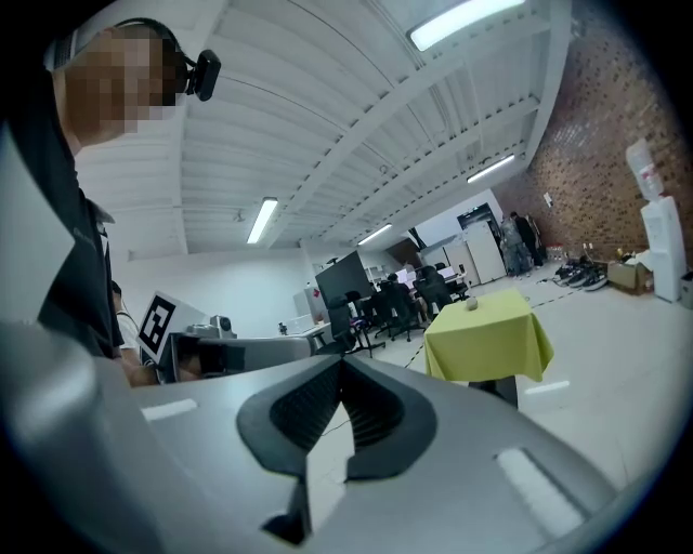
Of the spot at column 436, row 251 and the spot at column 251, row 311, which sits deeper in the scene? Format: JSON
Answer: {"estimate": "spot at column 436, row 251"}
Of the spot at column 432, row 180 and the spot at column 491, row 260, which sits deeper in the scene? Format: JSON
Answer: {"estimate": "spot at column 491, row 260"}
Of the spot at column 214, row 263 and the spot at column 486, row 289, which sits deeper in the scene? Format: JSON
Answer: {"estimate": "spot at column 486, row 289"}
